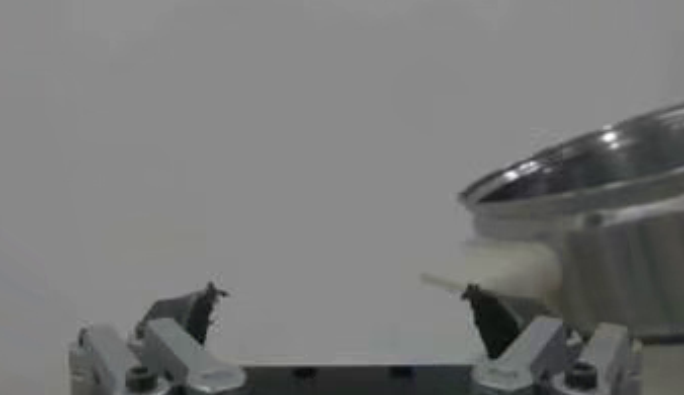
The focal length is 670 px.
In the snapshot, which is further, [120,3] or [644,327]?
[120,3]

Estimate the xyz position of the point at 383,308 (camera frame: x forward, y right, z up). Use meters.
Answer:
(0.651, 0.039, -0.105)

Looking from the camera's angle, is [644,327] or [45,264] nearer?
[644,327]

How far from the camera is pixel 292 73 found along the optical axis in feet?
1.99

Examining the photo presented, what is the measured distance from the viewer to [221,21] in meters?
0.59

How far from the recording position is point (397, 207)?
2.075 ft

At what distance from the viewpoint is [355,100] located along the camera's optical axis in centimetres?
61.4

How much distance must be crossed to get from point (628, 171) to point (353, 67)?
24.9 centimetres

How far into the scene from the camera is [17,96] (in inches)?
23.41

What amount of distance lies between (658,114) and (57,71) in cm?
51.0

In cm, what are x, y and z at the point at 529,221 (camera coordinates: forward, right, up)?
(32.6, 8.9, -1.1)

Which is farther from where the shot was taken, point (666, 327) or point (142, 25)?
point (142, 25)

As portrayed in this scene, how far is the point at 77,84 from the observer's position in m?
0.60

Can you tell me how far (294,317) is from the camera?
2.116ft

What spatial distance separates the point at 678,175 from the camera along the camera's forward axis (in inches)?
10.78

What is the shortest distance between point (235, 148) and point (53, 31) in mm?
199

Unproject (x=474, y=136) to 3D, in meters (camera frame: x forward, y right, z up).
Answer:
(0.626, 0.123, 0.057)

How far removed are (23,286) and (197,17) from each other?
302 millimetres

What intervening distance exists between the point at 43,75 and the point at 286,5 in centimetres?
23.4

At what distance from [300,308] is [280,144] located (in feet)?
0.52

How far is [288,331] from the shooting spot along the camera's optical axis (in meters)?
0.65
